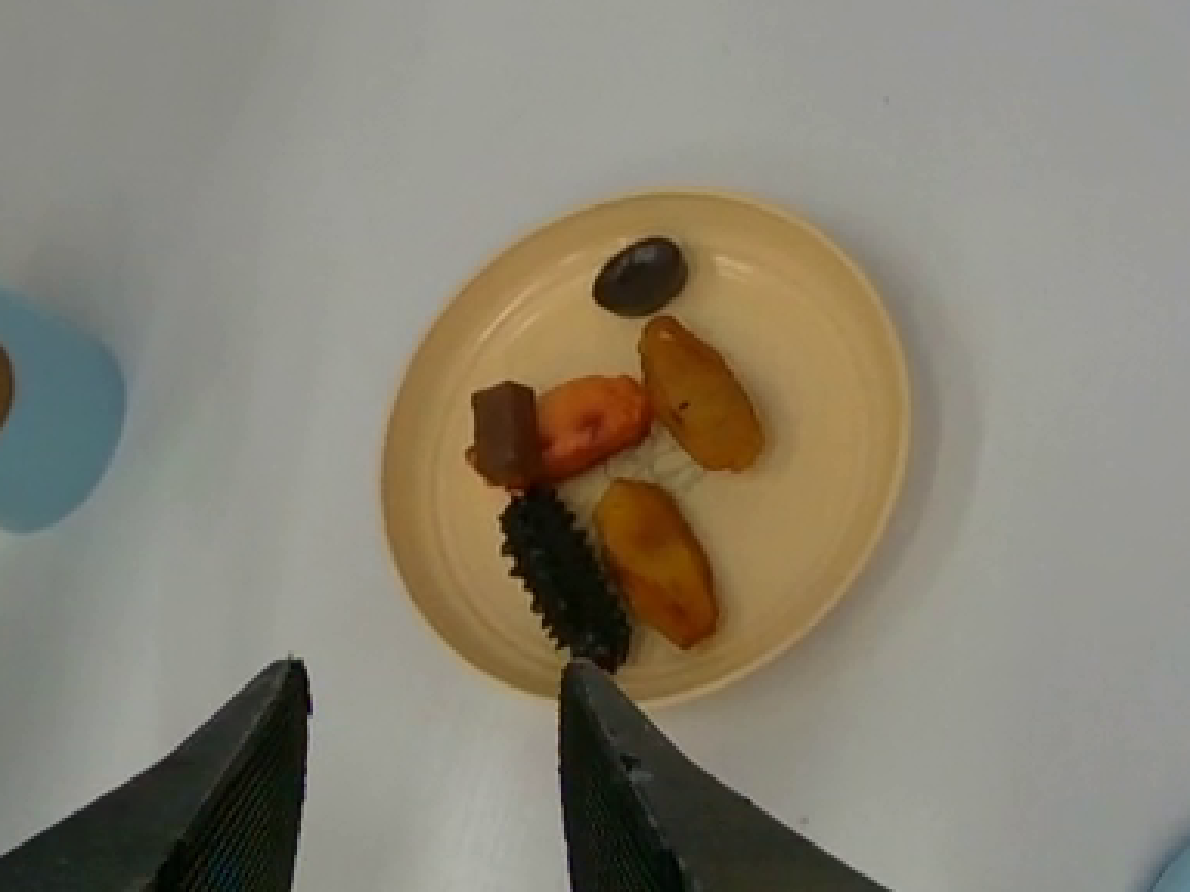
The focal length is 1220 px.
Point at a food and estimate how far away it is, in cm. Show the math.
Position in the image: (698, 401)
Edge pixels: (666, 426), (726, 367)
Size in pixels = √((726 − 666)² + (426 − 367)²) = 84 px
Physical size ≈ 2.9 cm
Distance = focal length × physical size / size in pixels = 1220 × 2.9 / 84 = 42.1 cm
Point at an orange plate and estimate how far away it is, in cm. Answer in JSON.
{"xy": [776, 298], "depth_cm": 44.4}
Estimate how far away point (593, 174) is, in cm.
50.6
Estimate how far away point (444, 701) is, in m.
0.461
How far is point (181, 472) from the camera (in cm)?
56.1
